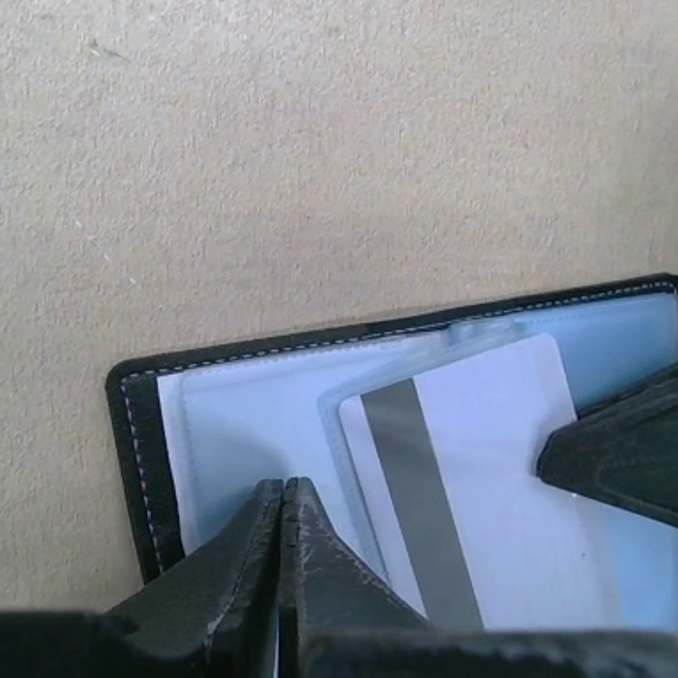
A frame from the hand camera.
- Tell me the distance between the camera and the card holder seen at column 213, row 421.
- 14.7 cm
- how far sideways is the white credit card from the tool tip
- 5.2 cm right
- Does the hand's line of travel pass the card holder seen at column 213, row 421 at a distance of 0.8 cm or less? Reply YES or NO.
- NO
